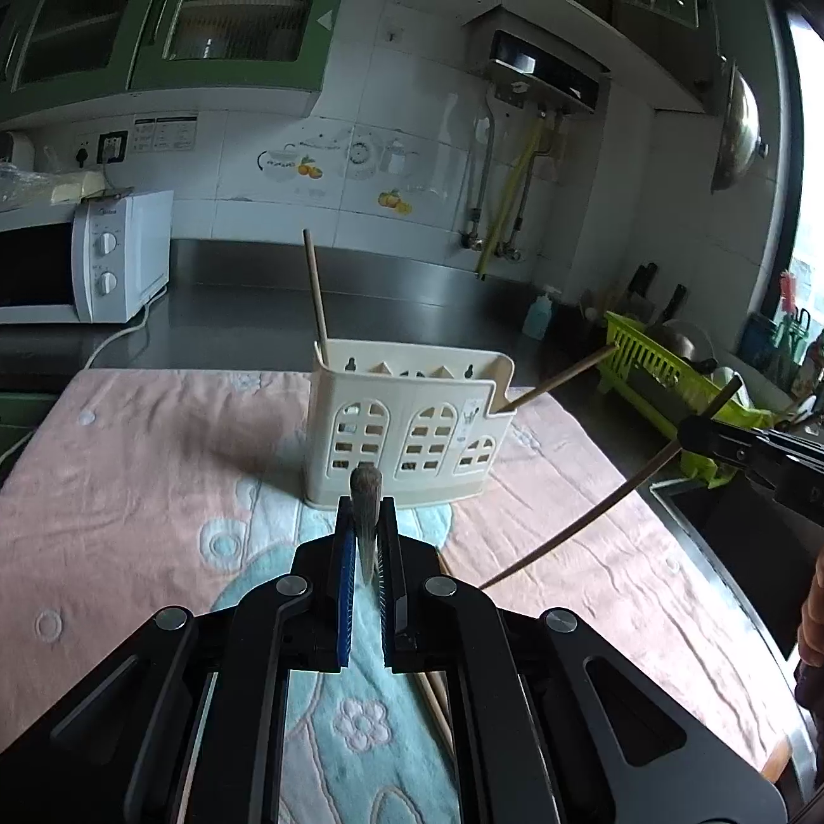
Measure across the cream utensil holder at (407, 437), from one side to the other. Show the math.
True size: about 15.4 cm
Opposite edges: (404, 505), (415, 345)
Size in pixels = sqrt((415 - 404)^2 + (505 - 345)^2) = 160 px
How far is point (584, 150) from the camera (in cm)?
84.3
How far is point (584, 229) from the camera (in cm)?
93.0
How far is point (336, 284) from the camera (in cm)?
103.9
